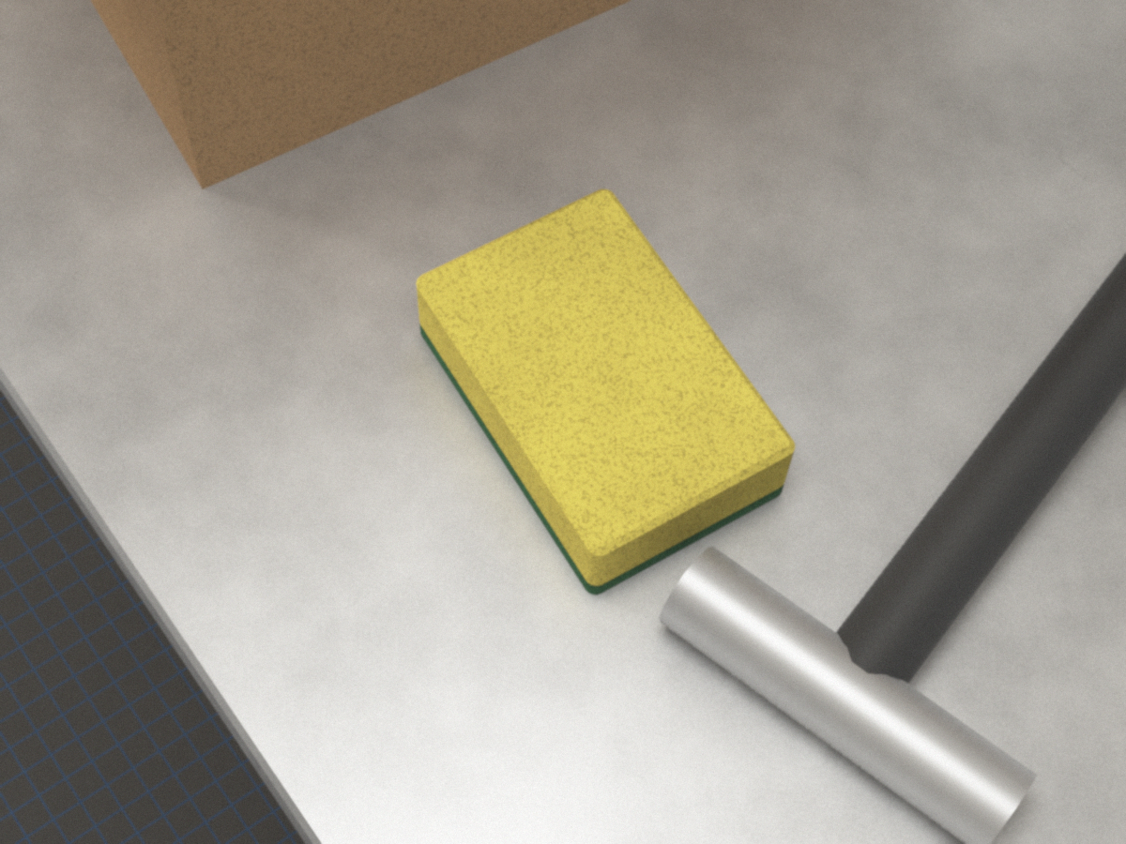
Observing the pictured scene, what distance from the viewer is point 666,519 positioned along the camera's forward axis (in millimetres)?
529

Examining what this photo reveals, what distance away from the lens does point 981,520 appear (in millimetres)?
537

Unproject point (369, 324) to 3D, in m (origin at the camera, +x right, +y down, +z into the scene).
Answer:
(-0.062, -0.031, 0.592)

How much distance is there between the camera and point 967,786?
500 mm

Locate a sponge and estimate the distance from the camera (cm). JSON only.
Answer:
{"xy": [602, 389], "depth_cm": 54.6}

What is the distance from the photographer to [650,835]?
517 millimetres

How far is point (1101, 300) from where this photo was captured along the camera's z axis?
577mm

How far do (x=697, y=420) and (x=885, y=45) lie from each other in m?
0.186

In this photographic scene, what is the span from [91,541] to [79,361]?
2.491ft

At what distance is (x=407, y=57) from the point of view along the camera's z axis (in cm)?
61.5

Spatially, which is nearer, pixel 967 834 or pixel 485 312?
pixel 967 834

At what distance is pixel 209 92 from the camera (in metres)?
0.576

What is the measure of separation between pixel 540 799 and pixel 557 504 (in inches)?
3.29

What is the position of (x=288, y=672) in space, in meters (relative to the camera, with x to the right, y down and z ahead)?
(-0.080, 0.073, 0.537)

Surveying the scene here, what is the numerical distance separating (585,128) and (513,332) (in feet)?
0.351

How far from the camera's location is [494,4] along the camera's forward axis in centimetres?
61.6

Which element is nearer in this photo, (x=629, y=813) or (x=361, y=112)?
(x=629, y=813)

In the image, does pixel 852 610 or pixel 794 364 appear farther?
pixel 794 364
